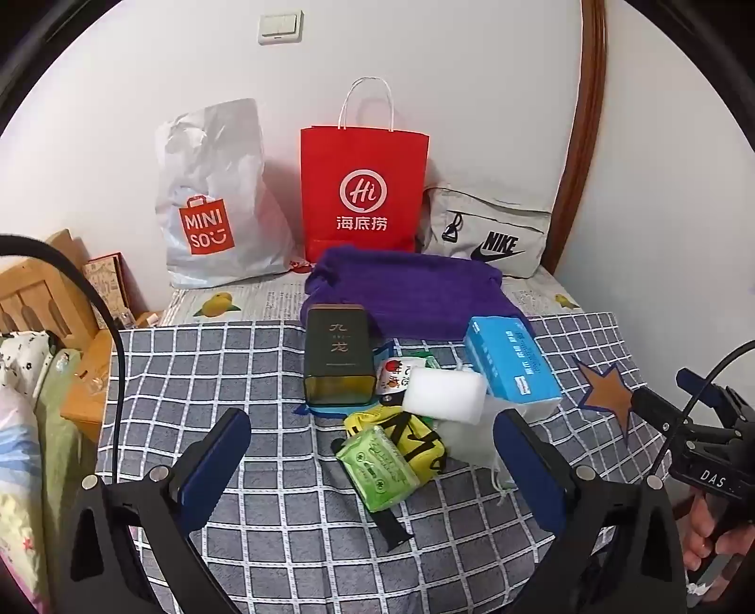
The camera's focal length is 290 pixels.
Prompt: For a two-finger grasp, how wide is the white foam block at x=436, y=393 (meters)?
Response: About 0.049 meters

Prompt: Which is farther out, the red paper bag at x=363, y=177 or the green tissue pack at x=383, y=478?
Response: The red paper bag

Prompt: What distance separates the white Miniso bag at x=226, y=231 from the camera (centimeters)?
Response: About 40.8 centimeters

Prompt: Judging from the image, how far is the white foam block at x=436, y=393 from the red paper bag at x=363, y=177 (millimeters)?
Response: About 393 millimeters

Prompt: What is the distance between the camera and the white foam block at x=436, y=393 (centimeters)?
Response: About 28.5 centimeters

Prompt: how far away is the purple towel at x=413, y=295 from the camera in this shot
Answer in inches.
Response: About 20.5 inches

